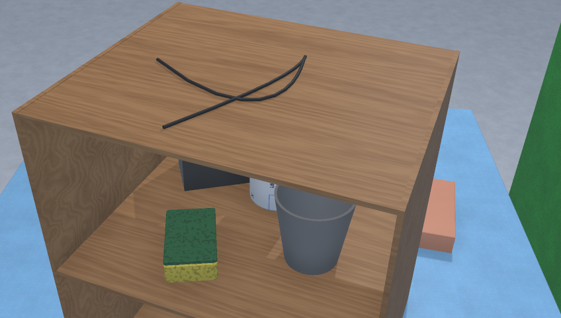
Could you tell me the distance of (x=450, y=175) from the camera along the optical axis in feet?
4.025

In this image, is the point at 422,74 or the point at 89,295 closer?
the point at 422,74

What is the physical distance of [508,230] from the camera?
109.5cm

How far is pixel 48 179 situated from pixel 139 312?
1.114 ft

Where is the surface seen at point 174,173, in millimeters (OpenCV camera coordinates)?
(-147, 20, 852)

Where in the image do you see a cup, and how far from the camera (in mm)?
(311, 236), 652 mm

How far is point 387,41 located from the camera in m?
0.736

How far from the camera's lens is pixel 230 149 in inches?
21.09

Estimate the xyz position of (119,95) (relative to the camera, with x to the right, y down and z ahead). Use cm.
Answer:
(-16.0, -6.4, 61.0)

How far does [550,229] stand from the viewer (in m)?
1.339

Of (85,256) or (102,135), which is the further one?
(85,256)

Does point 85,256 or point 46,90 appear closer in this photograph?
point 46,90

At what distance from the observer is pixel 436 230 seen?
1.034 meters

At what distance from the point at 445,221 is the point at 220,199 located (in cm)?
44.2

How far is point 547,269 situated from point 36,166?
1.131m

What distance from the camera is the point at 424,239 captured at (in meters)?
1.037

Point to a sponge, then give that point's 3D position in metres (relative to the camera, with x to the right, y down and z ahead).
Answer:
(190, 245), at (-0.100, 0.096, 0.684)

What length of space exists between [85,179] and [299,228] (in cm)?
25.6

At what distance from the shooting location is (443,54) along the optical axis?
2.329 feet
